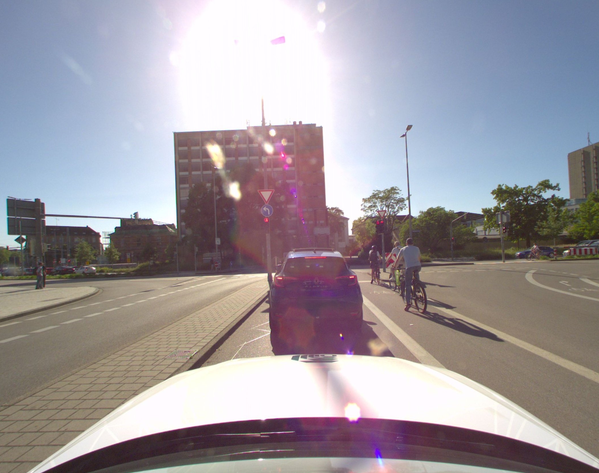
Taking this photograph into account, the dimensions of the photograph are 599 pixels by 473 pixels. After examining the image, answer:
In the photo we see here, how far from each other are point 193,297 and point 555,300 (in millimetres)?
11441

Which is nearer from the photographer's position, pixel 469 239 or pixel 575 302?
pixel 575 302

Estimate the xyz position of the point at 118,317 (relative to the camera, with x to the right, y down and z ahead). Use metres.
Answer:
(-4.76, 2.12, 7.41)

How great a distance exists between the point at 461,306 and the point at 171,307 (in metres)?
8.11

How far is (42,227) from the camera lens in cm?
2057

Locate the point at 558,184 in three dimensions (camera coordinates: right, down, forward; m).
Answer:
(40.23, -7.97, 41.82)

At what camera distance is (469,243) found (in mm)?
47113

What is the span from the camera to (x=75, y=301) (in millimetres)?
11745

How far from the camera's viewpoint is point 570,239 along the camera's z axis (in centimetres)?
5269

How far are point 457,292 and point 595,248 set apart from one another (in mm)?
23268

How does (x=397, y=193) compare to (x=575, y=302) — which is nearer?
(x=575, y=302)

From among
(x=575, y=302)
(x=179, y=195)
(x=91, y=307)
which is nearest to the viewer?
(x=575, y=302)

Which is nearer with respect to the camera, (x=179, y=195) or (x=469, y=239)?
(x=469, y=239)

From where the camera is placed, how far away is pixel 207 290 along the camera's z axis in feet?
40.5

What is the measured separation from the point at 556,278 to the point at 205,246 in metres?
52.1

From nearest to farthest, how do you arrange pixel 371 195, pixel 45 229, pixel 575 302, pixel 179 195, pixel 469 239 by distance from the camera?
1. pixel 575 302
2. pixel 45 229
3. pixel 469 239
4. pixel 371 195
5. pixel 179 195

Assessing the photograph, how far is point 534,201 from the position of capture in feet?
147

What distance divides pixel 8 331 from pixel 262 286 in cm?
699

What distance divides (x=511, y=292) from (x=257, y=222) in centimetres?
4668

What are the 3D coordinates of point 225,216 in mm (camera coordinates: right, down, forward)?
(-13717, -3565, 52822)

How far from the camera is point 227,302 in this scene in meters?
7.98

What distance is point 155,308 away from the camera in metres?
8.24

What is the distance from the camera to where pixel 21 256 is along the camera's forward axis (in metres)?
44.0
